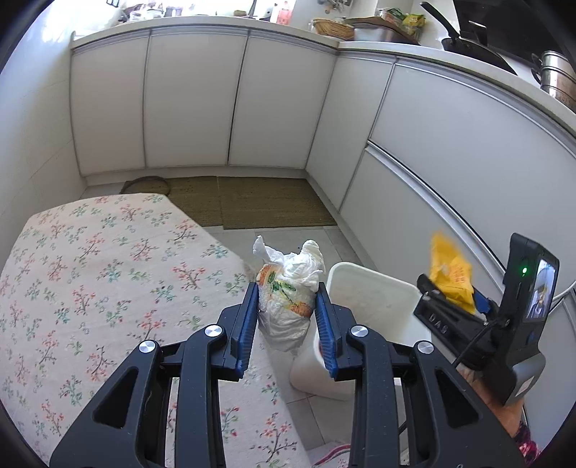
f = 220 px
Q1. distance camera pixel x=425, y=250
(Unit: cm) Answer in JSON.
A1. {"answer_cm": 49.8}

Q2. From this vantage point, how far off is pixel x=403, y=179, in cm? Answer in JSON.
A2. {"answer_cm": 55.0}

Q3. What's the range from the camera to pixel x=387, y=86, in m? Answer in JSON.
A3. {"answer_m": 0.538}

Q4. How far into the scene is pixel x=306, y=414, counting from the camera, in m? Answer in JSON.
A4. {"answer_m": 0.396}

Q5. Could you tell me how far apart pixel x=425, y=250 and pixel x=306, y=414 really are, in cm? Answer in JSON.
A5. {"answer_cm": 50.5}

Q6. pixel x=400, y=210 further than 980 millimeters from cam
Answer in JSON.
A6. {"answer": false}

